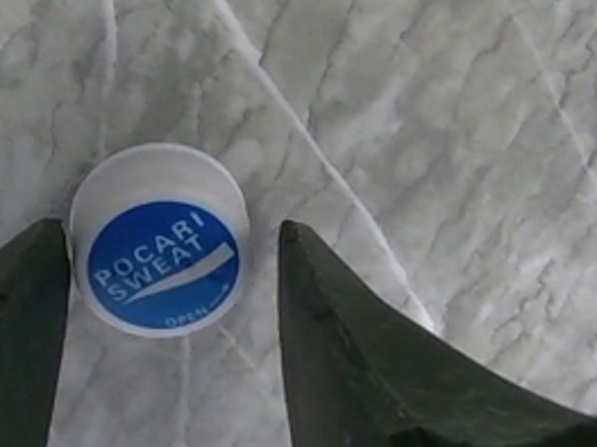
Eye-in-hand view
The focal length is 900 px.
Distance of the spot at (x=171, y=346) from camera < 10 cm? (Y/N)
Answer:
N
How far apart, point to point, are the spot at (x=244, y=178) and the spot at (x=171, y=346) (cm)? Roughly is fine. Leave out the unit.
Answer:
4
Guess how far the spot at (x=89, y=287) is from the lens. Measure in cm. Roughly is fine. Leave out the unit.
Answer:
14
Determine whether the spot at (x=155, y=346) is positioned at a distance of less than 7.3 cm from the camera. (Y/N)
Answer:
N
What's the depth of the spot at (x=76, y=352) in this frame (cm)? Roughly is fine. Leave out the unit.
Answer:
17
